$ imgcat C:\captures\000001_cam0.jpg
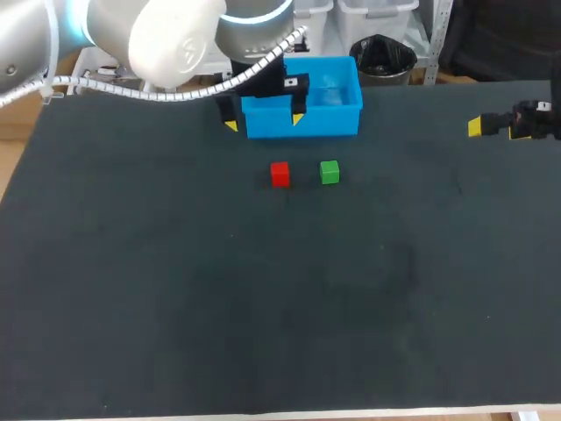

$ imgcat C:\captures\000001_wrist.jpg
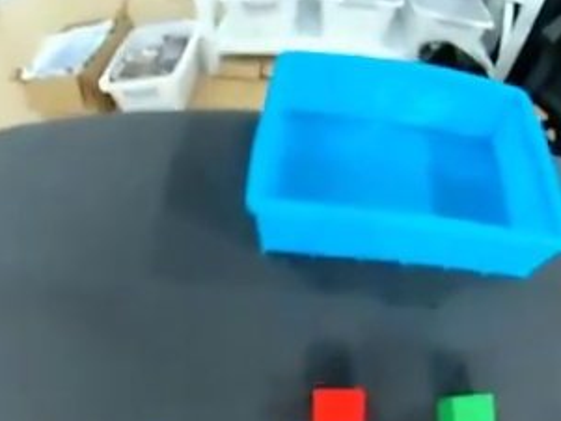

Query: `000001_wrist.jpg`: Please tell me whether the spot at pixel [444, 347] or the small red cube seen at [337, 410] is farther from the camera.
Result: The spot at pixel [444, 347]
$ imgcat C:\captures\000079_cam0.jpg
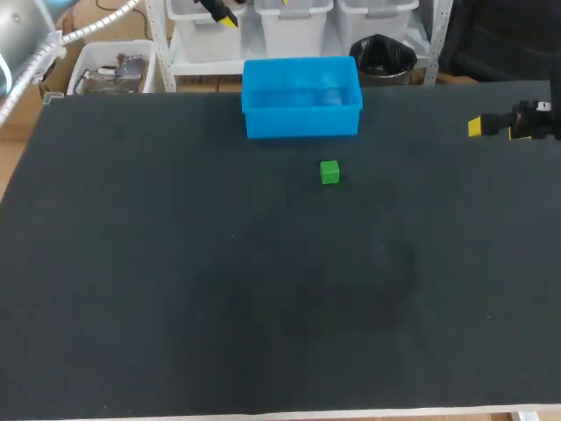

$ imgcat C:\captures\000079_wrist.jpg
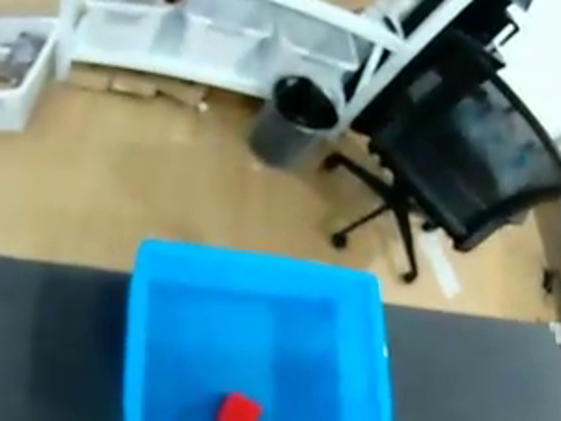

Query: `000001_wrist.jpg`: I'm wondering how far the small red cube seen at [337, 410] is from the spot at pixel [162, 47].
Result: About 1562 mm
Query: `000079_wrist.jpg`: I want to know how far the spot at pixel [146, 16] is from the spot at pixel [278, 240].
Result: About 885 mm
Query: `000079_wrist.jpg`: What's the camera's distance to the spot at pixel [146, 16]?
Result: About 1100 mm
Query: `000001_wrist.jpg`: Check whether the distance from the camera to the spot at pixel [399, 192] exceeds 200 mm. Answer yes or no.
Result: Yes
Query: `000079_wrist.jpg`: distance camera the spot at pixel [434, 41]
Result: About 1279 mm
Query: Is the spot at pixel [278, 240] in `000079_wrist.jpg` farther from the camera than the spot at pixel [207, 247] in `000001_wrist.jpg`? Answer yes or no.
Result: Yes
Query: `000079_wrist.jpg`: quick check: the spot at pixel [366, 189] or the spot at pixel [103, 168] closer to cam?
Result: The spot at pixel [103, 168]
